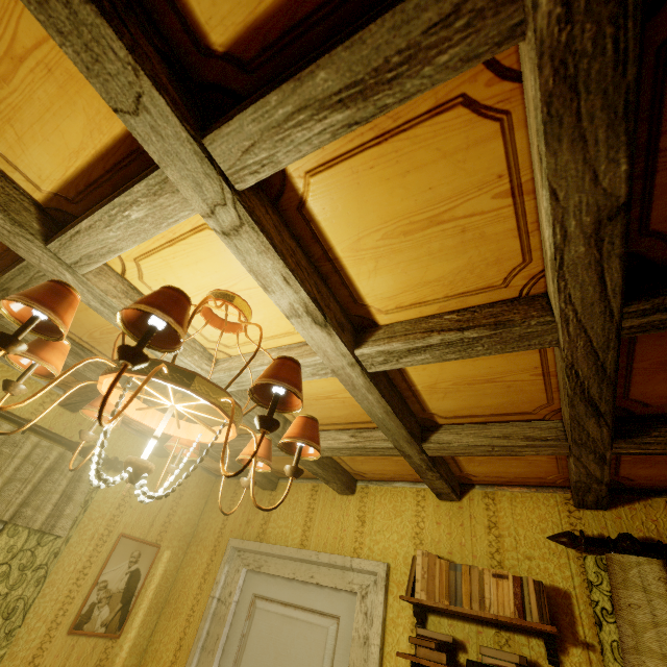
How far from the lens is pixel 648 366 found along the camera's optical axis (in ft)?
4.01

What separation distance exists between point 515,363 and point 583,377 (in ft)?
0.78

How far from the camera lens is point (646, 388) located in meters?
1.31

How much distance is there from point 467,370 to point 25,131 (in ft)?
5.76

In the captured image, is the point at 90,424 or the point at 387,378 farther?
the point at 90,424

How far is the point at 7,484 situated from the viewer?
2152mm

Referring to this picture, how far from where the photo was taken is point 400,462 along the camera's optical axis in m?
2.37

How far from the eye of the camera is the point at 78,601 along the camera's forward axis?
2.46 metres

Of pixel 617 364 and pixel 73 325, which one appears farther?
pixel 73 325

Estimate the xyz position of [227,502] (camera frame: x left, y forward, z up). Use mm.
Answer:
(1070, 3373, -1713)

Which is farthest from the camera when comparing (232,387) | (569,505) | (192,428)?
(569,505)

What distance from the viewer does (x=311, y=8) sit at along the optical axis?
2.22ft

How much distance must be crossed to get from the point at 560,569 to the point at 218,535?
2.77 meters

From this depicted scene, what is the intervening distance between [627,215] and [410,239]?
0.51m

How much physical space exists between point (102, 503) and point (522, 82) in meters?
3.58

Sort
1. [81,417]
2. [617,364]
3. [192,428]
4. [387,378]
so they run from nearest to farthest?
[617,364]
[192,428]
[387,378]
[81,417]

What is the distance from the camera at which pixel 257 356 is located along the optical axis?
64.2 inches

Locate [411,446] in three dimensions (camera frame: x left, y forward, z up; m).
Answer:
(-0.43, 1.85, -0.63)

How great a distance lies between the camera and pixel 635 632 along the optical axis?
1517 millimetres

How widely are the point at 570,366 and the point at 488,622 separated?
174cm

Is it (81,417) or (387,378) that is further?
(81,417)

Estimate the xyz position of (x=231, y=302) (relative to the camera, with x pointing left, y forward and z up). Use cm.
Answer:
(41, 134, 12)

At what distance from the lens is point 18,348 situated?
2.63 ft
